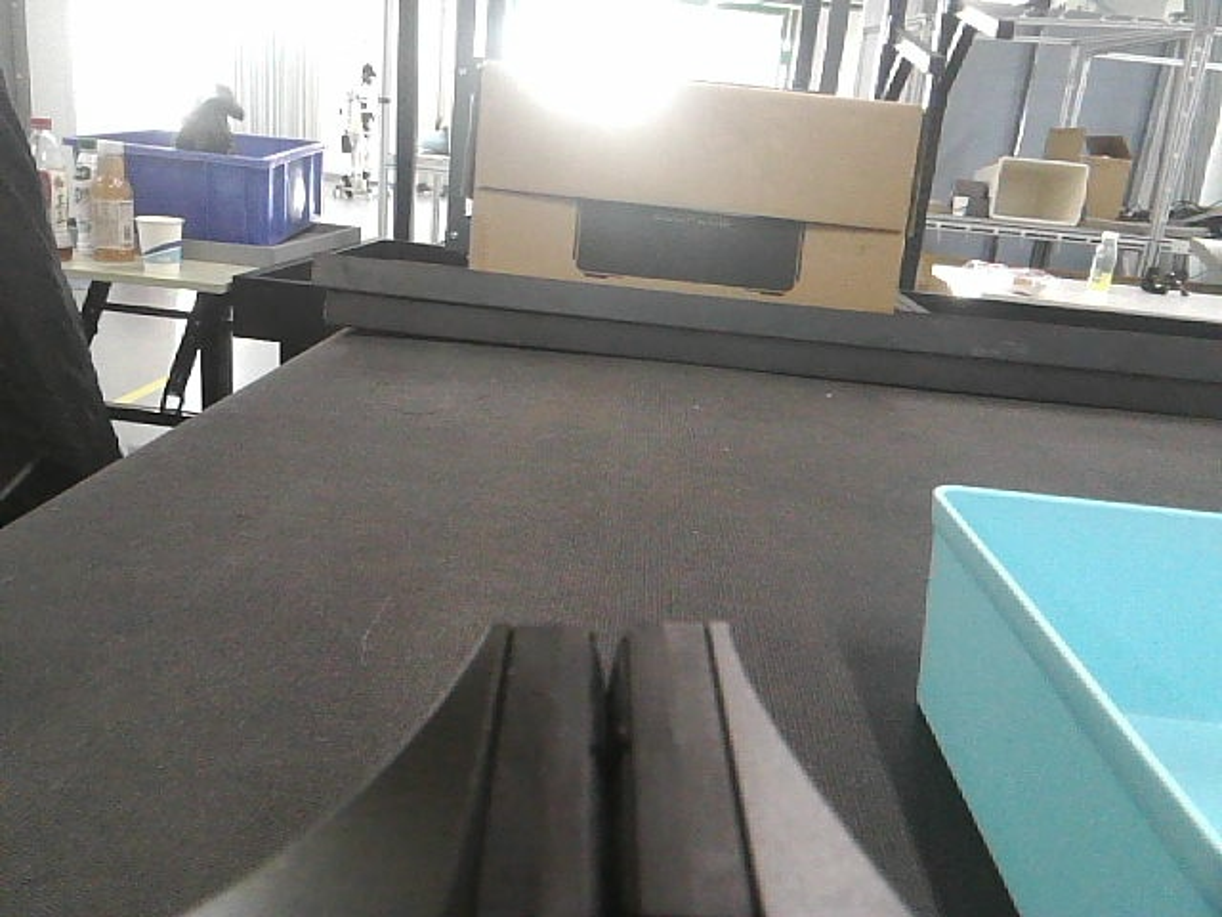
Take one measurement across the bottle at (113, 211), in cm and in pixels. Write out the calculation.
Real span ≈ 20.9 cm
Edge pixels: (113, 142), (113, 260)
Apparent span = 260 - 142 = 118 px
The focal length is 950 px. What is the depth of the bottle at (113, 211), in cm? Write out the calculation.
Depth = focal length × real span / apparent span = 950 × 20.9 / 118 = 168.3 cm
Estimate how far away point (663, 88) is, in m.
1.06
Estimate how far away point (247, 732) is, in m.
0.36
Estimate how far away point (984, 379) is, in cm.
106.1
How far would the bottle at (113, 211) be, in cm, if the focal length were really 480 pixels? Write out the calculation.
Depth = focal length × real span / apparent span = 480 × 20.9 / 118 = 85.0 cm
